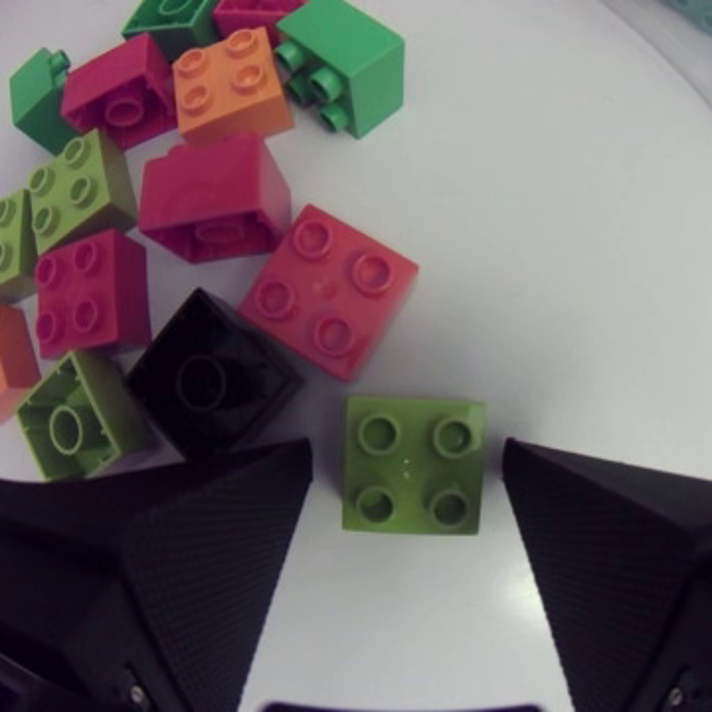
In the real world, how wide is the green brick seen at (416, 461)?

Just about 3.1 cm.

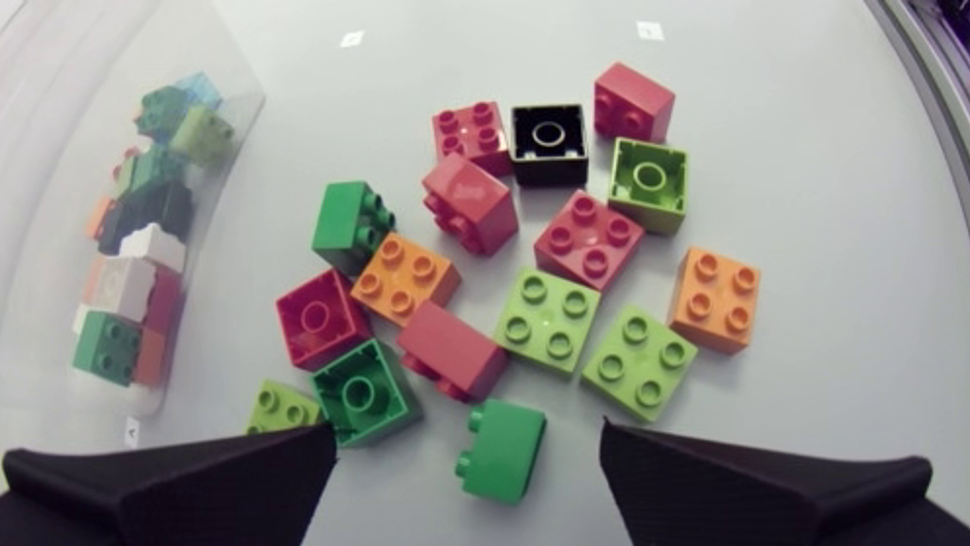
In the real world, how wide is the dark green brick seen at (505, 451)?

Just about 2.1 cm.

